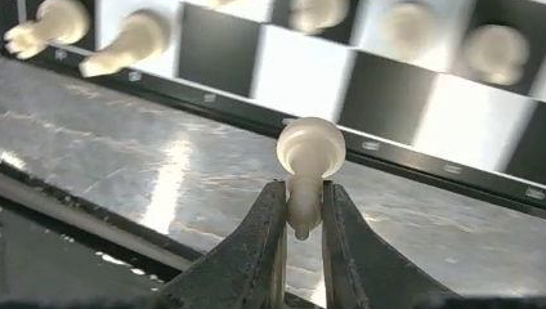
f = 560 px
Where along the depth axis is the spot at pixel (x=508, y=175), counting from the camera?
7.8 in
Where along the depth axis is the spot at pixel (x=528, y=207), counting from the camera?
8.0 in
Where along the depth axis is the spot at pixel (x=381, y=263), counting from the camera?
3.6 in
Where along the depth axis is the spot at pixel (x=40, y=155), counting from the camera?
11.1 in
Where along the depth axis is the spot at pixel (x=298, y=76), counting from the camera?
7.9 in
Where along the depth axis is the spot at pixel (x=478, y=222), counting from the camera?
9.2 in
From where this photo was taken, how far away is the spot at pixel (x=256, y=103)?
8.3 in
For the log: distance between the spot at pixel (x=508, y=175) and the spot at pixel (x=298, y=76)?
3.3 in
